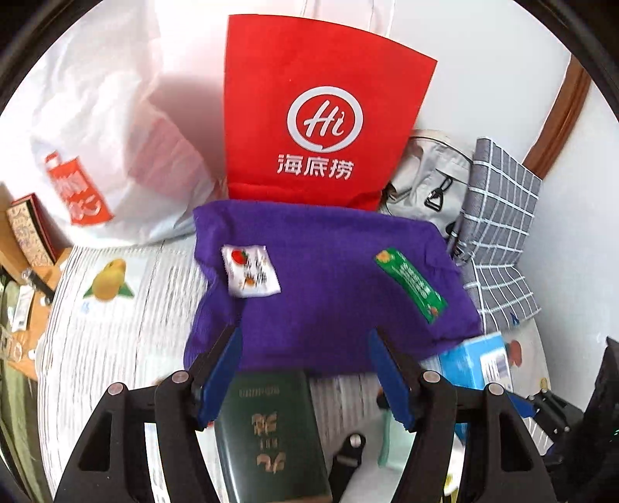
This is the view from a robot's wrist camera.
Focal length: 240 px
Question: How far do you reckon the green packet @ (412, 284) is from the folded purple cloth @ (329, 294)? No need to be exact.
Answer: 5 inches

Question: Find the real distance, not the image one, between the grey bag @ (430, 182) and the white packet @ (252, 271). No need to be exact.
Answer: 12 inches

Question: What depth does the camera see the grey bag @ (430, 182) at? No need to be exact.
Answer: 13 inches

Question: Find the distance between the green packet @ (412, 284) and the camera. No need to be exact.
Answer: 12 inches

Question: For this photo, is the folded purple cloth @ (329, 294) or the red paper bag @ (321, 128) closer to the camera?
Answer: The red paper bag

